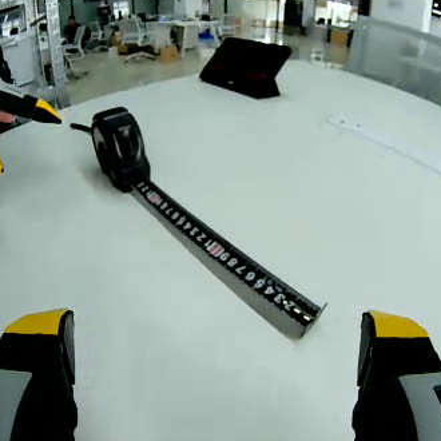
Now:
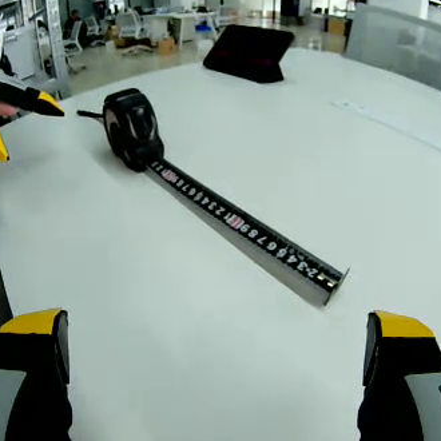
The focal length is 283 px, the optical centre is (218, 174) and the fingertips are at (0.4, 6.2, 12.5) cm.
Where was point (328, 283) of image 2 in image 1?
[305, 317]
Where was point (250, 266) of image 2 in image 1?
[228, 295]
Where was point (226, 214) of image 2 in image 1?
[207, 241]
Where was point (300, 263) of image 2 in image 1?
[277, 295]
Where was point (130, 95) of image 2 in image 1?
[117, 114]
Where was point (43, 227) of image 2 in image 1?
[30, 244]
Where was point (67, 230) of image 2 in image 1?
[52, 248]
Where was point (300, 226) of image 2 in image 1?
[280, 254]
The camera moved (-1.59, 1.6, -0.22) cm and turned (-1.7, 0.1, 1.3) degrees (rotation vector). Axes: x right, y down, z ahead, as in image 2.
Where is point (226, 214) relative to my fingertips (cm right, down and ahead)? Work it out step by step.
Same point in image 1: (207, 241)
Lens distortion: small
With the camera's turn undone = (207, 241) rotated by (1.7, -0.1, -1.3) degrees = (208, 232)
Shift in x = 208 − 226 = -18 px
Pixels from centre = 208 − 218 = -10 px
Depth = (focal length × move right − pixels from centre × move ahead) ÷ shift = (283 × (-1.59) − (-10) × (-0.22)) ÷ (-18) = (-449.97 − 2.2) ÷ (-18) = -452.17 ÷ (-18) = 25.1 cm
Right of the camera = (x − centre x) × depth ÷ focal length = (226 − 218) × 25.1 ÷ 283 = 0.7 cm
Down from the camera = (y − centre y) × depth ÷ focal length = (214 − 174) × 25.1 ÷ 283 = 3.5 cm
Offset = (right, down, depth) − fingertips = (0.7, 3.5, 25.1) − (0.4, 6.2, 12.5) = (0.3, -2.7, 12.6) cm
Would closing now pinch that exact spot? no
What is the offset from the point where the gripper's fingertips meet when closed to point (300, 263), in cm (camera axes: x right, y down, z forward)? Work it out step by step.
Same point in image 1: (277, 295)
Lens distortion: noticeable, but triangulation still works here
With the camera's turn undone = (277, 295) rotated by (1.7, -0.1, -1.3) degrees = (278, 284)
Shift in x = 278 − 300 = -22 px
Pixels from centre = 278 − 218 = 60 px
Depth = (focal length × move right − pixels from centre × move ahead) ÷ shift = (283 × (-1.59) − 60 × (-0.22)) ÷ (-22) = (-449.97 − (-13.2)) ÷ (-22) = -436.77 ÷ (-22) = 19.9 cm
Right of the camera ≈ 6.2 cm
Down from the camera ≈ 6.7 cm
Offset = (right, down, depth) − fingertips = (6.2, 6.7, 19.9) − (0.4, 6.2, 12.5) = (5.8, 0.5, 7.4) cm
Would closing now pinch that exact spot? no
